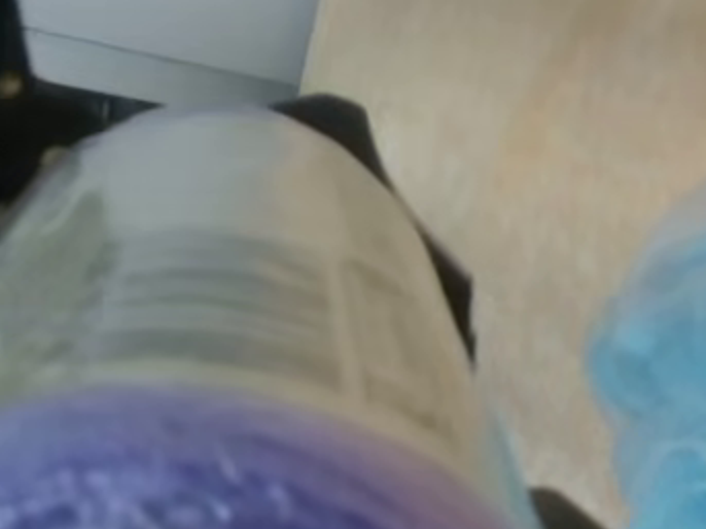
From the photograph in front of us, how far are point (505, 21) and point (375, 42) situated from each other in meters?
0.049

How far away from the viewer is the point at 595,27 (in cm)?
32.3

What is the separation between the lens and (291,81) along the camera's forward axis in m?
0.429

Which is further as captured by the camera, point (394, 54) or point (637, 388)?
point (394, 54)

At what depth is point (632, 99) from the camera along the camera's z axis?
1.034 feet

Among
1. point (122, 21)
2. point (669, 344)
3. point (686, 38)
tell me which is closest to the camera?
point (669, 344)

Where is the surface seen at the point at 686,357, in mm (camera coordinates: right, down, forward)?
(54, 15, 202)

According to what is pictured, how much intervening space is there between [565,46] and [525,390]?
0.305 ft

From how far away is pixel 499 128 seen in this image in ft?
1.133

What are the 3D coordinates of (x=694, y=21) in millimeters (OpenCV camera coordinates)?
(82, -58, 303)

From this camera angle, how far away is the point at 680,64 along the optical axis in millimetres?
306

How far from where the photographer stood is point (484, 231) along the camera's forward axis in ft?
1.148

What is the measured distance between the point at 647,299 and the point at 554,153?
0.126m

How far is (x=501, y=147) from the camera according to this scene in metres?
0.345

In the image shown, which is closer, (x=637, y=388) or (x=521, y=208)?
(x=637, y=388)

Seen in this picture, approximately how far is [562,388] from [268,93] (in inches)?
6.18

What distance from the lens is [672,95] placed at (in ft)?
1.008

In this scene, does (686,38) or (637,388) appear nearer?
(637,388)

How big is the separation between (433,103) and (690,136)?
83 mm

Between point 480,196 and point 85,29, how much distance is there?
15.3 centimetres

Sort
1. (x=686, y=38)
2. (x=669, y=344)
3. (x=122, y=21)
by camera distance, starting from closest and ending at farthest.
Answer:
1. (x=669, y=344)
2. (x=686, y=38)
3. (x=122, y=21)

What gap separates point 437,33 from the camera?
1.180 feet

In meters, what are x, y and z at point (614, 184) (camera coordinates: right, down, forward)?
(0.066, -0.020, 0.320)
